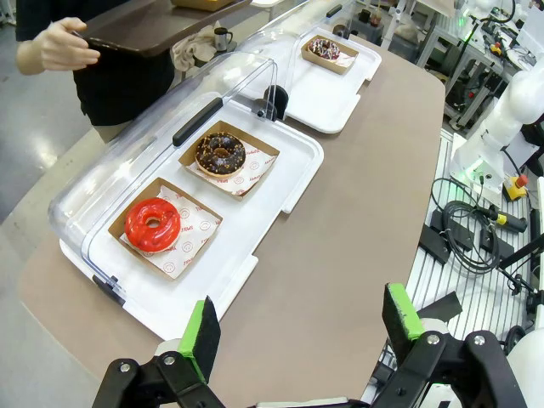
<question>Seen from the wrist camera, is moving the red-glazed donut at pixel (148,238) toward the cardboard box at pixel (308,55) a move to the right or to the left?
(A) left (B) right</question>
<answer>(B)</answer>
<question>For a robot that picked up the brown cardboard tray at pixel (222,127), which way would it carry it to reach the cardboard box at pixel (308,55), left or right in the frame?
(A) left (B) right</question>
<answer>(B)</answer>
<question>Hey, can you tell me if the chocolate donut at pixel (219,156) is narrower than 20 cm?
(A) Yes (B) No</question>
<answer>(A)</answer>
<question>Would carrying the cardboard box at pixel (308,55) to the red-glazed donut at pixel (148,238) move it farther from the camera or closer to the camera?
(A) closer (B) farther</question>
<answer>(A)</answer>
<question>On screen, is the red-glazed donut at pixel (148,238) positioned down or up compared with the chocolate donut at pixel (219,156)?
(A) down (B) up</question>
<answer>(A)</answer>
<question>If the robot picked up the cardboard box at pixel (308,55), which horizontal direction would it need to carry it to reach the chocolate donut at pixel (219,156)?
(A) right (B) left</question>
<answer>(B)</answer>
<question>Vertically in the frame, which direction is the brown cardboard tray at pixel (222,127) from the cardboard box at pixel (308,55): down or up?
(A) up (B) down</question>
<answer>(B)</answer>
